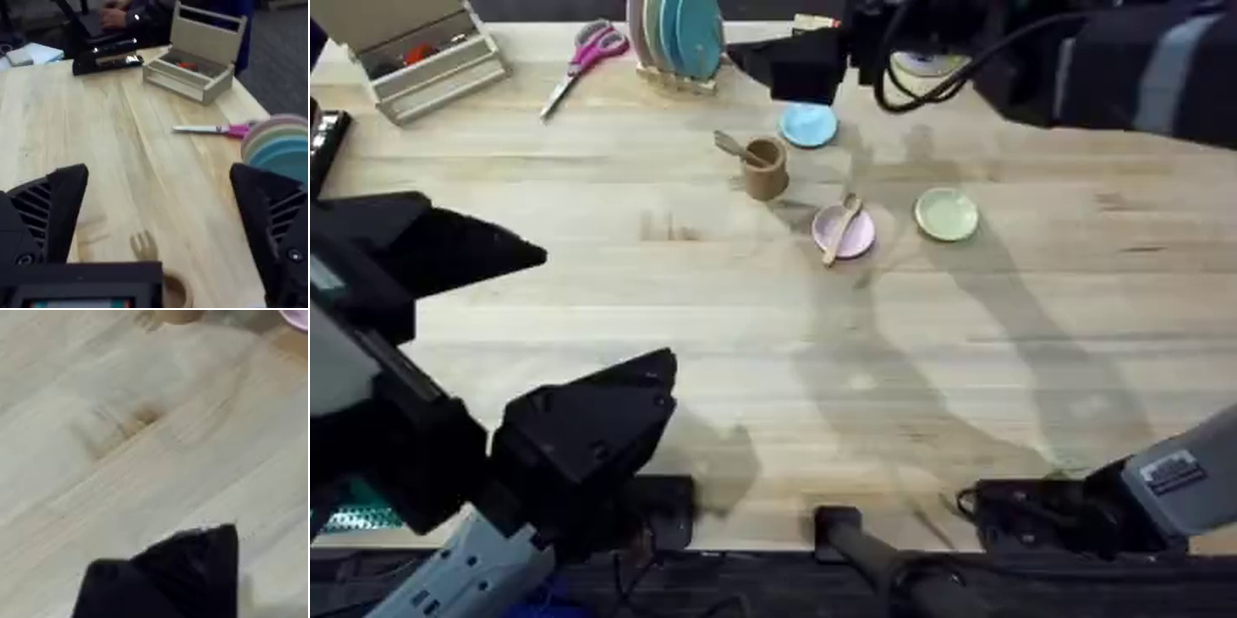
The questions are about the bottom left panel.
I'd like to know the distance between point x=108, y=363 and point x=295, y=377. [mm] roughly 178 mm
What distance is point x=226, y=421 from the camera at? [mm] roughly 504 mm
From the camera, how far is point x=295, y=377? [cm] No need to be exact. roughly 51 cm
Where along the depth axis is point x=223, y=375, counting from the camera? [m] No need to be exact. roughly 0.52 m
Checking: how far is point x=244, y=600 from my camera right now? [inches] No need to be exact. roughly 18 in
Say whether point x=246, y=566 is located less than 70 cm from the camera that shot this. yes
